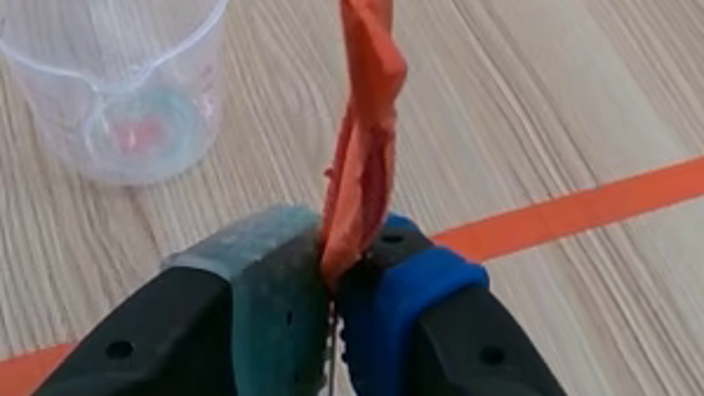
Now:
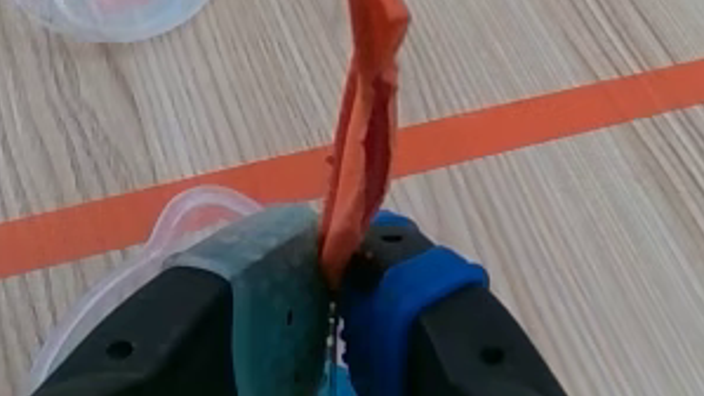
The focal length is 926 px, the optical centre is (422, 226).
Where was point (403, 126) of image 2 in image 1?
hidden
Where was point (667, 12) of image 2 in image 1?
[594, 137]
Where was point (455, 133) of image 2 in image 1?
hidden
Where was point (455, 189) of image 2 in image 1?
hidden
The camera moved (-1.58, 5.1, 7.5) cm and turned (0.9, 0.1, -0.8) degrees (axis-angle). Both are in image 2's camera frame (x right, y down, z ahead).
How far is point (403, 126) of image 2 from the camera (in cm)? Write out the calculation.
Same point in image 1: hidden, so can't triangulate
Depth ~ 32.3 cm
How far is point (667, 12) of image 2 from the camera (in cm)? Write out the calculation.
Same point in image 1: (594, 137)
Lens distortion: small
With the camera's turn undone = (594, 137) rotated by (-0.9, -0.1, 0.8) degrees = (593, 154)
Shift in y = 154 - 12 = 142 px
Pixels from centre = 154 - 226 = -72 px
Depth = (focal length * move down - pixels from centre * move ahead) / shift = (926 * 5.1 - (-72) * 7.5) / 142 = (4722.6 - (-540)) / 142 = 5262.6 / 142 = 37.1 cm
